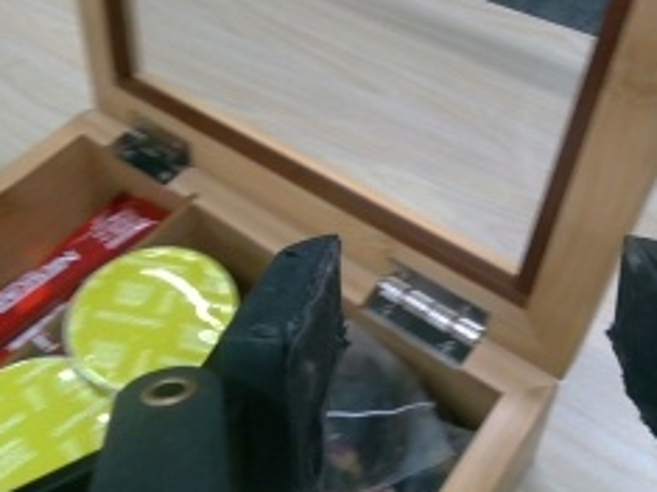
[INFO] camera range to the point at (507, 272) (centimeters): 17.9
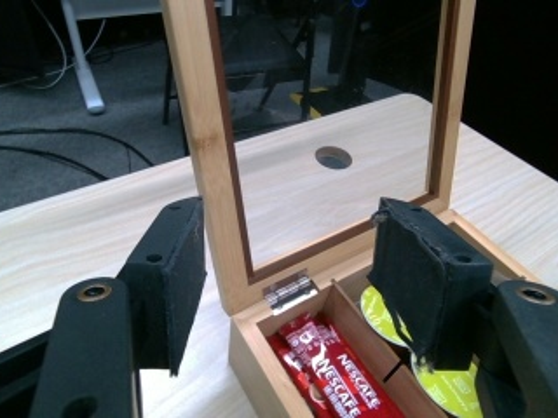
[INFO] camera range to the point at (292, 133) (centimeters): 23.8
